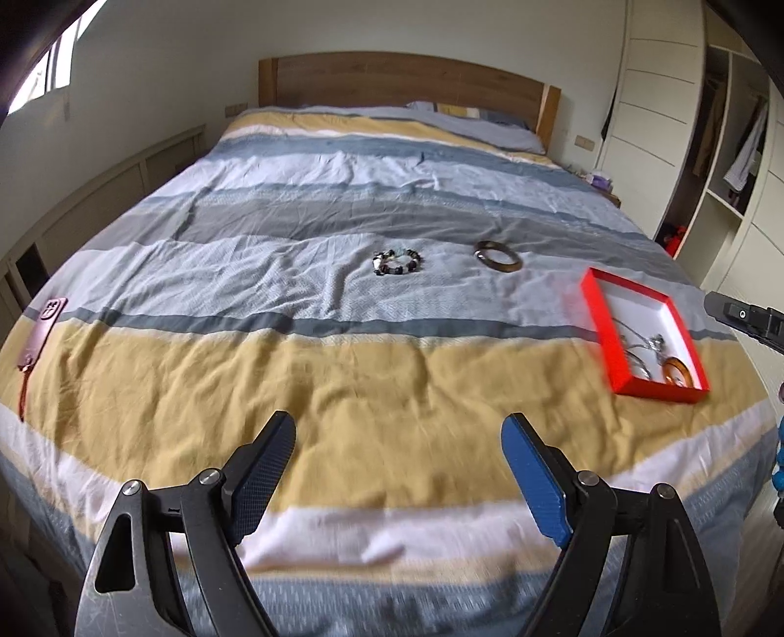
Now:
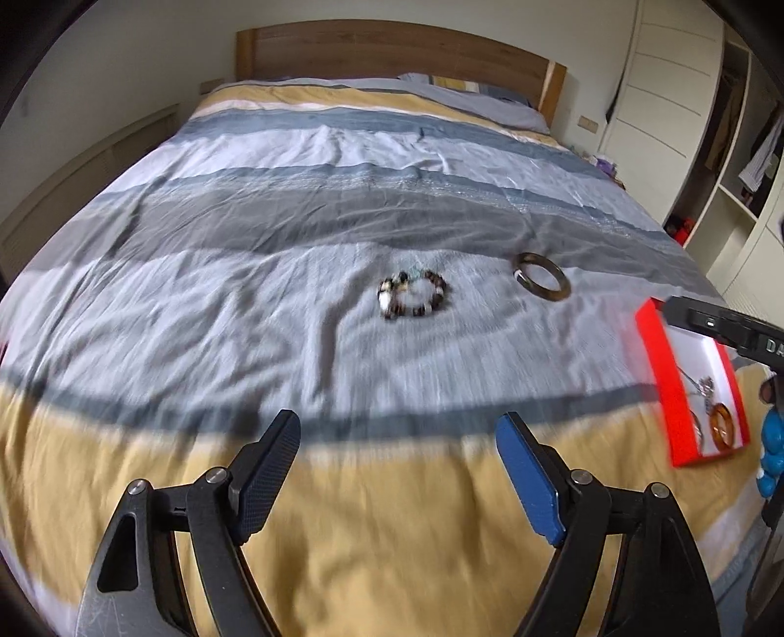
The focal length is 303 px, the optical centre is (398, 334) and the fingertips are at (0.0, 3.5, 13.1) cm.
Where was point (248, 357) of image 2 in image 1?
[287, 292]
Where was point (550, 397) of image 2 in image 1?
[486, 320]
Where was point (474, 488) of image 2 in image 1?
[425, 362]
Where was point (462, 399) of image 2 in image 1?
[422, 316]
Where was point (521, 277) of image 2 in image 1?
[480, 256]
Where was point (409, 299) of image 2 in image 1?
[394, 265]
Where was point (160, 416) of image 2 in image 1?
[225, 321]
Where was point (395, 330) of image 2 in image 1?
[382, 280]
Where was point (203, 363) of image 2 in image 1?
[257, 295]
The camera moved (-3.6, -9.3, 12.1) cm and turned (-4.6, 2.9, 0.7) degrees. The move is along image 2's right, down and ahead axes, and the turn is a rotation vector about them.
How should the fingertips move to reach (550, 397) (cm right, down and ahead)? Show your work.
Match in image 1: (486, 320)
Lens distortion: too large to triangulate
Depth by eye ≈ 21.8 cm
Right of the camera ≈ 12.3 cm
Down from the camera ≈ 5.1 cm
From the fingertips = (right, down, depth) − fingertips = (12.3, 5.1, 21.8) − (0.0, 3.5, 13.1) = (12.3, 1.6, 8.7) cm
Between the fingers? no
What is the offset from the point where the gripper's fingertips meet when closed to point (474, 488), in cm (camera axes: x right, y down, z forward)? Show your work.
Match in image 1: (425, 362)
Lens distortion: too large to triangulate
Depth by eye ≈ 16.8 cm
Right of the camera ≈ 4.8 cm
Down from the camera ≈ 9.7 cm
From the fingertips = (right, down, depth) − fingertips = (4.8, 9.7, 16.8) − (0.0, 3.5, 13.1) = (4.8, 6.2, 3.7) cm
Between the fingers? no
